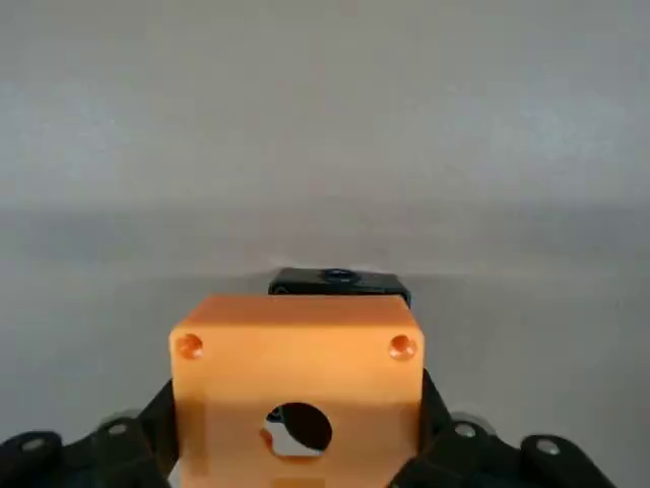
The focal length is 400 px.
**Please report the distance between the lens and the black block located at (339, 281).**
It's roughly 20.0 cm from the lens.

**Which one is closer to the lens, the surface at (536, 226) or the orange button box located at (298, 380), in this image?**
The orange button box located at (298, 380) is the nearer one.

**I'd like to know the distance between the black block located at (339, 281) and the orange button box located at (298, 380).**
That's roughly 8.8 cm.

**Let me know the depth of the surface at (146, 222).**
The depth is 22.0 cm.

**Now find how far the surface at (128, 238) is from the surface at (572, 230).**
About 25.0 cm.

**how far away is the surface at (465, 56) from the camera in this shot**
20.5 cm.

